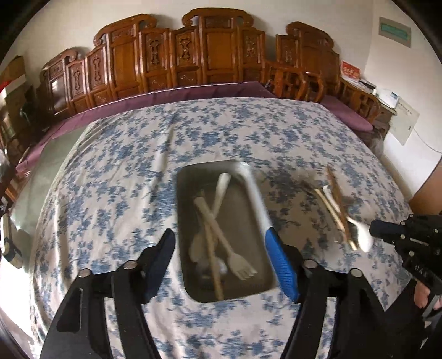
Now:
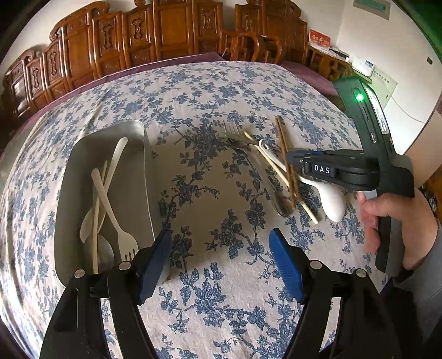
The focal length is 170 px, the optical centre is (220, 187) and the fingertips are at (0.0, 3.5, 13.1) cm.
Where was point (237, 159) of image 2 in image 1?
[308, 200]
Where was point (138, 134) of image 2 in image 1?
[238, 173]
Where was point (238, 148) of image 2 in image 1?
[308, 191]
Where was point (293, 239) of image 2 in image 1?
[344, 258]
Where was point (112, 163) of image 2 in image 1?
[218, 194]
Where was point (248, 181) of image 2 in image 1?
[317, 217]
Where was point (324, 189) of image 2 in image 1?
[363, 225]
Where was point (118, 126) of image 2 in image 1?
[222, 163]
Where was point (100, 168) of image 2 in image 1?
[202, 196]
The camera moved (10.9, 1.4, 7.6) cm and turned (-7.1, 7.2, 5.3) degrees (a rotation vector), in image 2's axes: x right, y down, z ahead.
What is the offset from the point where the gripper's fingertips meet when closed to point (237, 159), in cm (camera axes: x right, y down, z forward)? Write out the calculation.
Match in image 1: (308, 200)
Lens distortion: too large to triangulate
Depth ≈ 24.7 cm
Right of the camera = (x - centre x) · depth / focal length = (237 - 220) · 24.7 / 170 = 2.5 cm
Down from the camera = (y - centre y) · depth / focal length = (159 - 187) · 24.7 / 170 = -4.1 cm
Offset = (right, down, depth) - fingertips = (2.5, -4.1, 24.7) - (0.0, 3.5, 13.1) = (2.5, -7.6, 11.6) cm
Between the fingers? no
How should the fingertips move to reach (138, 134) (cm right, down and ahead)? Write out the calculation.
Match in image 1: (238, 173)
Lens distortion: too large to triangulate
Depth ≈ 21.9 cm
Right of the camera ≈ -12.1 cm
Down from the camera ≈ -7.8 cm
Offset = (right, down, depth) - fingertips = (-12.1, -7.8, 21.9) - (0.0, 3.5, 13.1) = (-12.1, -11.3, 8.8) cm
Between the fingers? no
